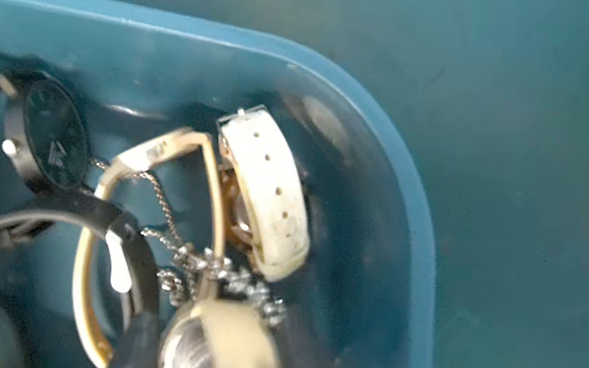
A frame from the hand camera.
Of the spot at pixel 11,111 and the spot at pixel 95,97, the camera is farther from the spot at pixel 95,97.
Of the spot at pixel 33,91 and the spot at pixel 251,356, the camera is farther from the spot at pixel 33,91.
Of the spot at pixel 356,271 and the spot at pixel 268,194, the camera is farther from the spot at pixel 356,271.
